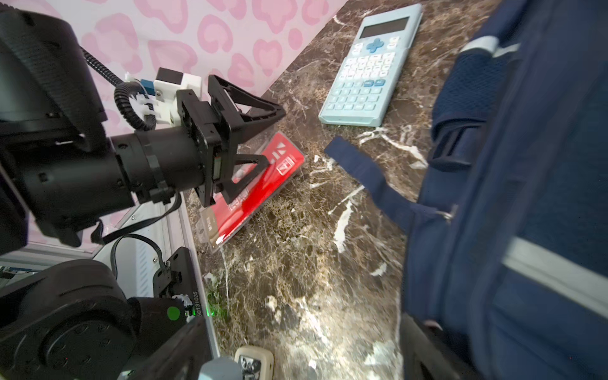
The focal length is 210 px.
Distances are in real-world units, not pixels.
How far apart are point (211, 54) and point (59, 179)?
338 millimetres

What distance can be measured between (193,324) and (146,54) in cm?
43.0

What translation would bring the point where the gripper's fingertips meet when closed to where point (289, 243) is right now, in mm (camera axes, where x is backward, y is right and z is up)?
(-146, -13, -5)

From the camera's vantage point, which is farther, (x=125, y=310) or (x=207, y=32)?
(x=207, y=32)

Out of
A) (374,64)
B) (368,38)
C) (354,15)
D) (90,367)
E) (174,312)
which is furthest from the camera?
(354,15)

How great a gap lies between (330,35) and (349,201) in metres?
0.289

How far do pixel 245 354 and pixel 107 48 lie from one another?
44.2 cm

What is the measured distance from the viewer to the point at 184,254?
30.6 cm

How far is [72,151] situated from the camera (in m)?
0.150

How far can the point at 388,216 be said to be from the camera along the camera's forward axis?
0.650ft

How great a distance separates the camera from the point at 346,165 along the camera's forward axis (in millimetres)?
241

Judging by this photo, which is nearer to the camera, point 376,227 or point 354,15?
point 376,227

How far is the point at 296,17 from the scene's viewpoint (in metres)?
0.425

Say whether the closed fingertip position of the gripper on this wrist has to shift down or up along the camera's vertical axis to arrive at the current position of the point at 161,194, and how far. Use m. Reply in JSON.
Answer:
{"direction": "up", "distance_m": 0.047}

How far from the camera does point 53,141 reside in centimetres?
14.3

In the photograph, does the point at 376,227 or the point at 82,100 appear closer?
the point at 82,100

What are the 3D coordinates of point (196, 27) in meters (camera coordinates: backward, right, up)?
(-0.360, -0.179, 0.259)

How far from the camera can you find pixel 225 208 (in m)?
0.296

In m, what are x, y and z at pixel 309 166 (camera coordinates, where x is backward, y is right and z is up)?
(-0.270, 0.009, 0.028)

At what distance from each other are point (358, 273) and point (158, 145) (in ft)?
0.663

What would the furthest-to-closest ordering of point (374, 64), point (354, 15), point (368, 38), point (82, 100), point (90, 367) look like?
point (354, 15) → point (368, 38) → point (374, 64) → point (90, 367) → point (82, 100)

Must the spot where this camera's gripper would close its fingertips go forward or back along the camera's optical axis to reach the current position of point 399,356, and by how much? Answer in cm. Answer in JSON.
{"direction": "forward", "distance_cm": 6.2}

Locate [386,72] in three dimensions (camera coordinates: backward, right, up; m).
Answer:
(-0.245, 0.097, 0.127)

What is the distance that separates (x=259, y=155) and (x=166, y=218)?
228 millimetres

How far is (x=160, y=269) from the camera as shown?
318 millimetres

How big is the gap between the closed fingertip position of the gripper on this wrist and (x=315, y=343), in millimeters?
121

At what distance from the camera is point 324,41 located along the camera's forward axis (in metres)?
0.361
